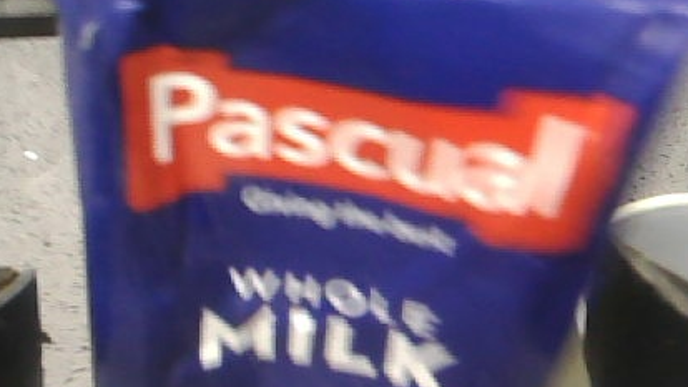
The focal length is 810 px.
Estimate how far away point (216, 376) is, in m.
0.118
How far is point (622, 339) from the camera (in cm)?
9.6
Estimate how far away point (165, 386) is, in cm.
11.9
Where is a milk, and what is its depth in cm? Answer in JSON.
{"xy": [363, 233], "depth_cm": 9.9}
